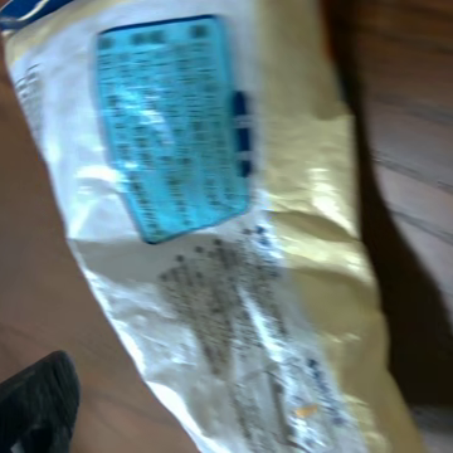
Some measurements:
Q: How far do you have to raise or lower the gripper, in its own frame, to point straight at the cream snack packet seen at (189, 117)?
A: 5.3 centimetres up
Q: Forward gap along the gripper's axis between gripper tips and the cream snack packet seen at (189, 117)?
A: 3.5 centimetres
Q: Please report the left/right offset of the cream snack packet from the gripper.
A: 2.2 centimetres to the left
